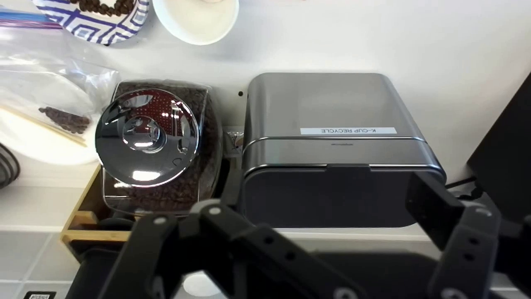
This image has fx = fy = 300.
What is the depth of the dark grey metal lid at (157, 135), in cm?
36.5
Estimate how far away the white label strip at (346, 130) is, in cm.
37.3
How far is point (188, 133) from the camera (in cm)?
39.3
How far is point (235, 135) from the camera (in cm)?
57.1
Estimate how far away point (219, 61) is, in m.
0.481
